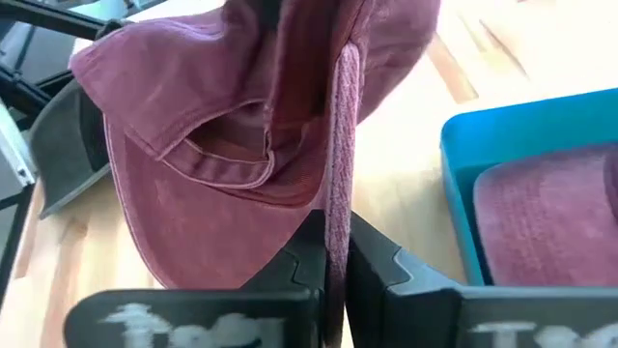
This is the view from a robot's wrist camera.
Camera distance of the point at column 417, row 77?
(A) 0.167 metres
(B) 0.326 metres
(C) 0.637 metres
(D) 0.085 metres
(B)
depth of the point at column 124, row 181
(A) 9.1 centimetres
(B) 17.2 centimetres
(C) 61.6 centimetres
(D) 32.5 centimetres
(B)
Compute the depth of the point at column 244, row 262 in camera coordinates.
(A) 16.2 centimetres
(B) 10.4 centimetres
(A)
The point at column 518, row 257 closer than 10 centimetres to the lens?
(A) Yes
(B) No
(B)
